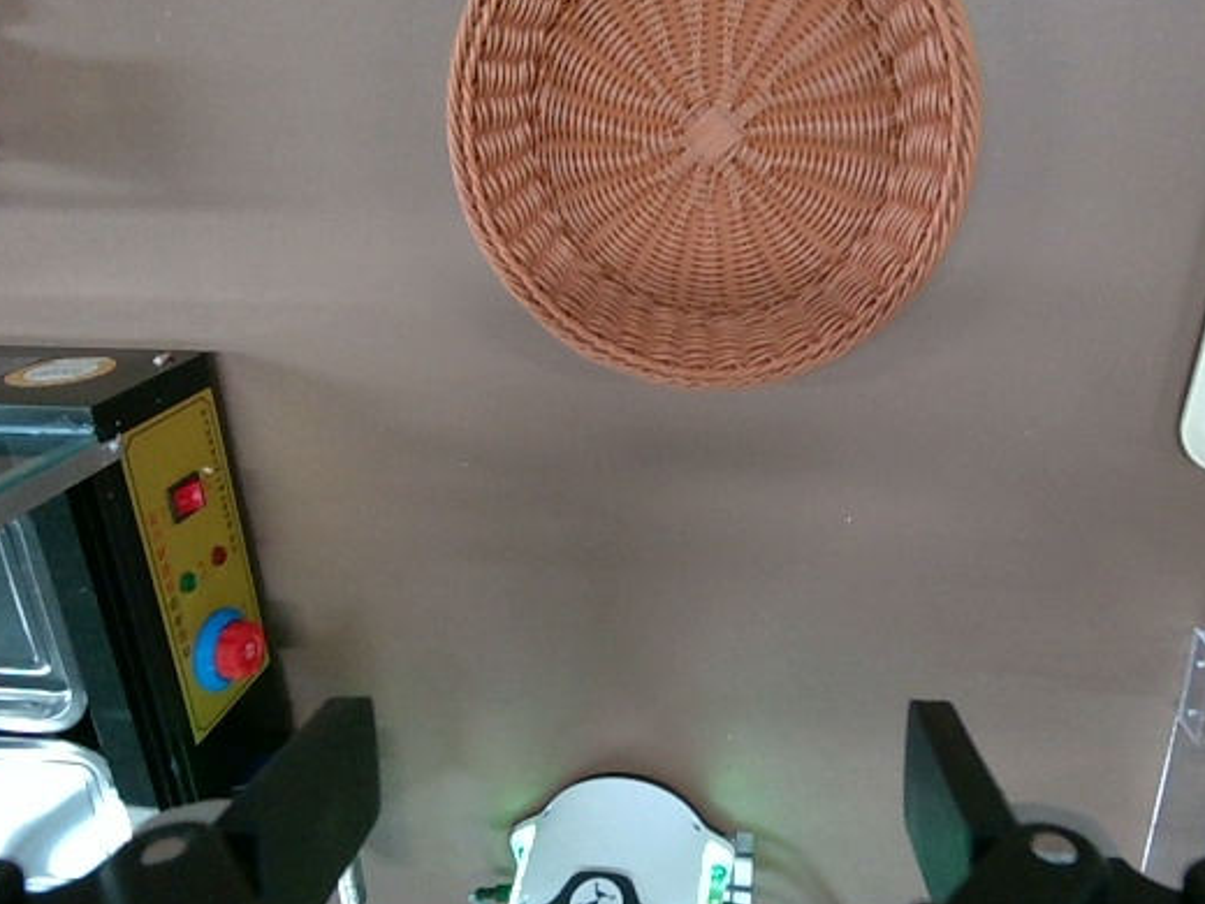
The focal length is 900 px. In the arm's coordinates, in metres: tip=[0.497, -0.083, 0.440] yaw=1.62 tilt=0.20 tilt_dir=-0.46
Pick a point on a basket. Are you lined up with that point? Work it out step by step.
Basket: pixel (717, 112)
Where the gripper would land: (758, 279)
Offset right in the picture ≈ -0.025 m
Offset up in the picture ≈ 0.099 m
Picture right, in the arm's axes = (cos(yaw), sin(yaw)) = (cos(1.62), sin(1.62)) = (-0.049, 0.999)
Picture up, in the arm's axes = (-sin(yaw), cos(yaw)) = (-0.999, -0.049)
Move = offset right × picture right + offset up × picture up = -0.025 × (-0.049, 0.999) + 0.099 × (-0.999, -0.049) = (-0.098, -0.030) m
Target = tip + move = (0.497, -0.083) + (-0.098, -0.030) = (0.399, -0.113) m
Length of the move = √((-0.098)² + (-0.030)²) = 0.102 m
Lined up (within 0.02 m)? 0.102 ≥ 0.02, so no
